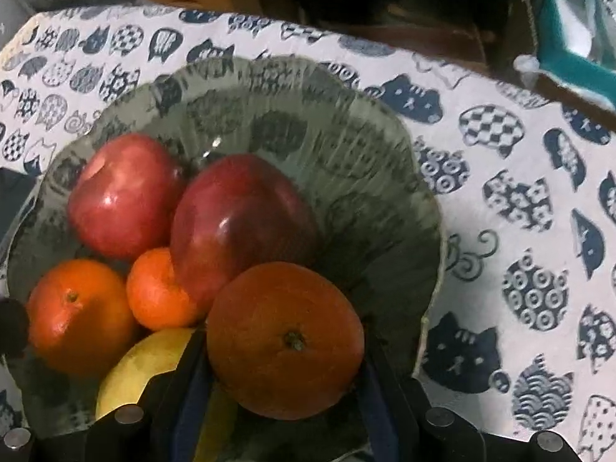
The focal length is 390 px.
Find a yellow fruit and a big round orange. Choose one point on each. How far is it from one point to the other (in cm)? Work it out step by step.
Yellow fruit: pixel (158, 354), depth ≈ 14.8 cm
Big round orange: pixel (286, 338), depth ≈ 9.5 cm
Difference in the image plane ≈ 5.6 cm
Depth difference = 14.8 - 9.5 = 5.3 cm
Straight-line distance = sqrt(difference in the image plane^2 + depth difference^2) = sqrt(5.6^2 + 5.3^2) = 7.7 cm
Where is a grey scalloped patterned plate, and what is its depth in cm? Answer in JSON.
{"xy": [334, 140], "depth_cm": 21.9}
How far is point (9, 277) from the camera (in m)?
0.195
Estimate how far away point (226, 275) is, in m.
0.153
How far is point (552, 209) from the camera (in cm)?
16.3
